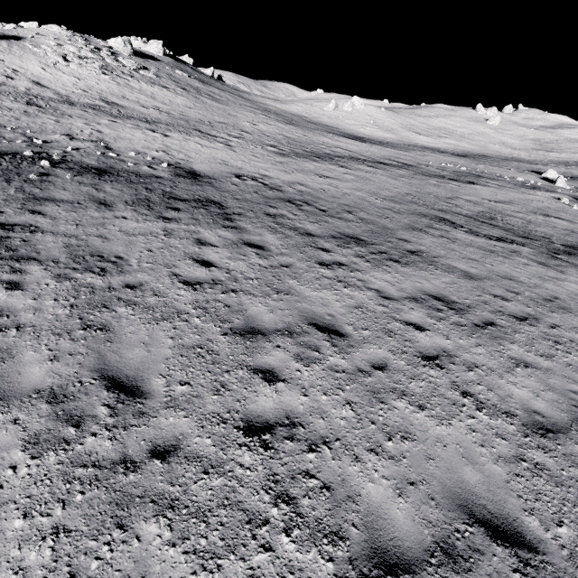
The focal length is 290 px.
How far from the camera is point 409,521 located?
12.3 ft

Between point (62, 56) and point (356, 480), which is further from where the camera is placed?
point (62, 56)

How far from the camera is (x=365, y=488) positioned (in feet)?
13.1

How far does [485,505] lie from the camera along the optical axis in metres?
4.05

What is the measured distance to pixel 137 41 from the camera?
203ft

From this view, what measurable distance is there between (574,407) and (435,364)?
2745mm

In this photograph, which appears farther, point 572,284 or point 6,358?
point 572,284

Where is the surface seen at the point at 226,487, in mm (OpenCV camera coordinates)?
(-813, 2567, 3742)

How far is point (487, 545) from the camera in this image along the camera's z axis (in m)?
3.67

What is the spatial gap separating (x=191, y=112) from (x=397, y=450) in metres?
37.0

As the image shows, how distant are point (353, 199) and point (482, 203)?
10.6m

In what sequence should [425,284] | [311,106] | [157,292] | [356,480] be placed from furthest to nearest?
[311,106]
[425,284]
[157,292]
[356,480]

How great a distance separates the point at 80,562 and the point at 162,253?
262 inches

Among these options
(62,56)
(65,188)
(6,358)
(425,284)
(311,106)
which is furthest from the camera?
(311,106)

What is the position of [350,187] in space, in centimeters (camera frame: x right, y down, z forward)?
(385, -632, 1798)

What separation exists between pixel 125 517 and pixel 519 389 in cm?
722

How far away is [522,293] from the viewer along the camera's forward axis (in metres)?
9.66

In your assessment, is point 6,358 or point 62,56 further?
point 62,56

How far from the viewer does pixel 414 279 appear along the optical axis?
9297mm

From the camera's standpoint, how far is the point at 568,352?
24.2 ft

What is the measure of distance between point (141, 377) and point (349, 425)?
357cm

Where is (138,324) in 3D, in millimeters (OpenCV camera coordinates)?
(-3032, 719, 5828)

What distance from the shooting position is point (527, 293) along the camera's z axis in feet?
32.1
